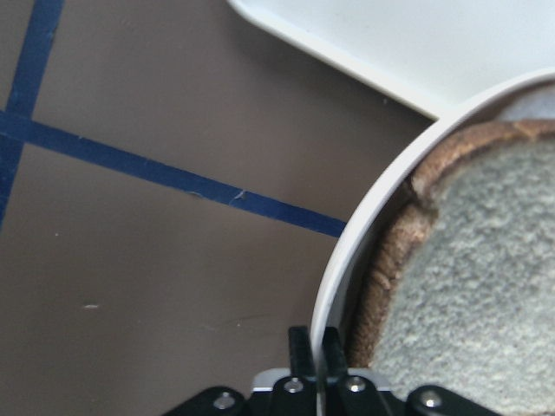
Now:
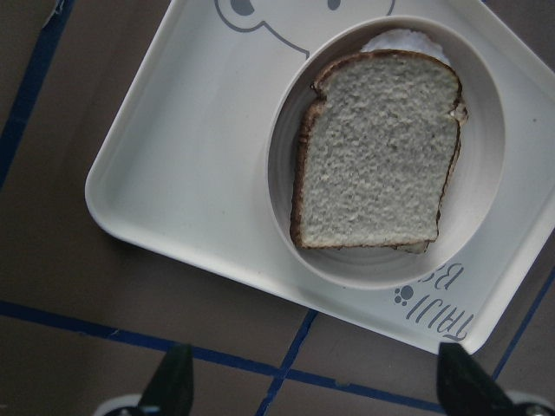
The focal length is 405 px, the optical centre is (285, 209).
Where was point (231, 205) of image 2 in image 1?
out of view
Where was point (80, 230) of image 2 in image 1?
out of view
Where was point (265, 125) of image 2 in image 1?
out of view
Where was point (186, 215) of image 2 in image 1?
out of view
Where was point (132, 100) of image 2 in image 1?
out of view
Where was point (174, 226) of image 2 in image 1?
out of view
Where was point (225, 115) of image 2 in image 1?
out of view
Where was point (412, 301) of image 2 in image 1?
out of view
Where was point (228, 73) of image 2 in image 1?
out of view
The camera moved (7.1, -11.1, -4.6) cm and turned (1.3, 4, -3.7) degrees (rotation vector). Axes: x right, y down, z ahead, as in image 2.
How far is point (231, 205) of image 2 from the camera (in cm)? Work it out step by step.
Match in image 1: out of view, so can't triangulate
Depth ≈ 25.7 cm
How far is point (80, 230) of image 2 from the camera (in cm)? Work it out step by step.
Match in image 1: out of view, so can't triangulate
Depth ≈ 23.3 cm
